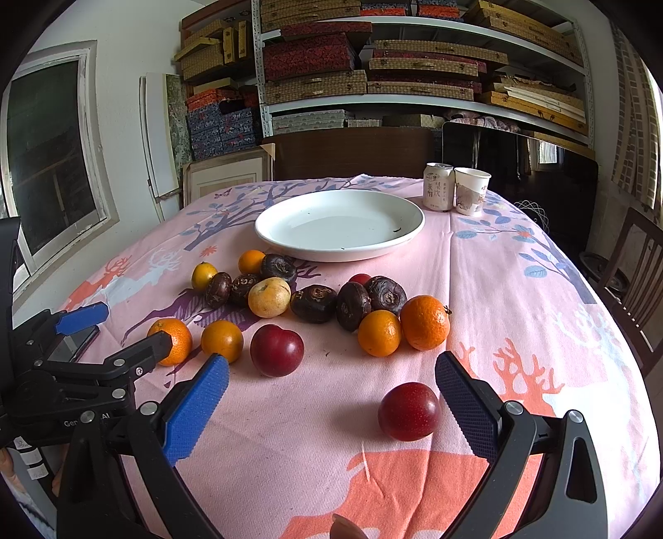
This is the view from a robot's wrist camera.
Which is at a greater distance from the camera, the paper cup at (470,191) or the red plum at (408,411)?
the paper cup
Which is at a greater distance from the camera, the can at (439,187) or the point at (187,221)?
the point at (187,221)
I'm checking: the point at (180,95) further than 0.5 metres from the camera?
yes
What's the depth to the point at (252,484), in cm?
11.5 centimetres
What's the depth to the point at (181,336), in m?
0.194 metres
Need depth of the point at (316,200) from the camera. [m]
0.474 metres
